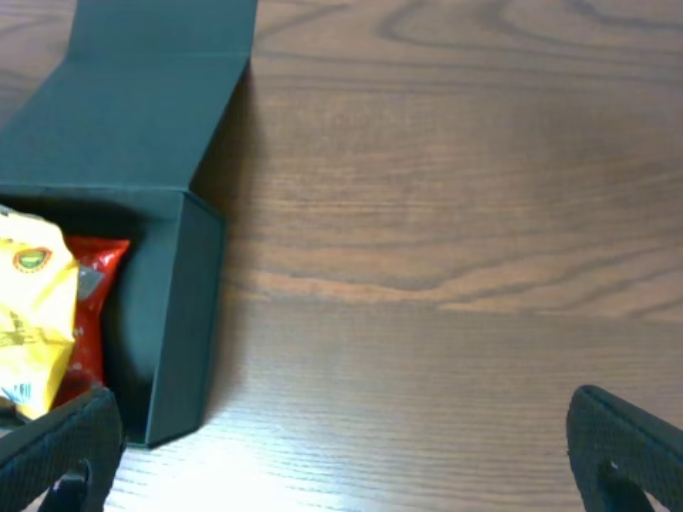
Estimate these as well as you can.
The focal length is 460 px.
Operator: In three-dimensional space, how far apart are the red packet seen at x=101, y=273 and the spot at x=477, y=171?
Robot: Straight line: 12.9 in.
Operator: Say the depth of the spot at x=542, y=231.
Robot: 14.7 in from the camera.
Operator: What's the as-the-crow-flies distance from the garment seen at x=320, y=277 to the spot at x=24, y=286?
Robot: I don't see the garment anywhere in the frame.
